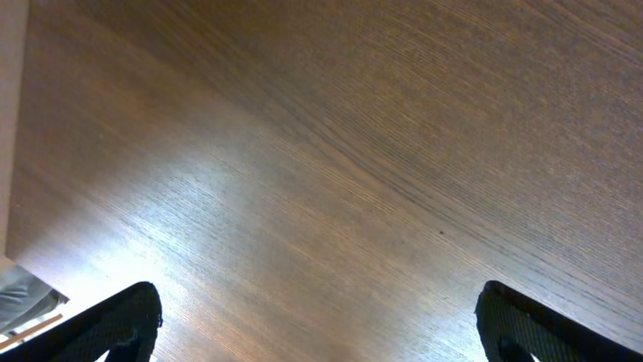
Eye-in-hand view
What's the camera's distance to the surface at 132,19? I need it in m. Format: JSON -> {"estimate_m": 0.304}
How much larger is the depth of the surface at 120,255 than that of the surface at 427,28? I need it in m. Format: JSON -> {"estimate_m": 0.161}
If I drew a straight line from the surface at 589,223 to the surface at 539,231, how long would it be? I need it in m. Format: JSON -> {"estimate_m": 0.036}
Say the depth of the surface at 419,116. I need it in m. Format: JSON -> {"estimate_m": 0.264}
If you measured straight from the surface at 120,255 to the surface at 132,19 with a ruler, what would you get? I need it in m. Format: JSON -> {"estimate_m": 0.276}
Estimate the distance between the camera and the surface at 539,231. I need it in m. Format: JSON -> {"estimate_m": 0.268}
What's the 3D distance the surface at 517,161 to the surface at 419,116? I need it in m. Format: JSON -> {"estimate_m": 0.085}
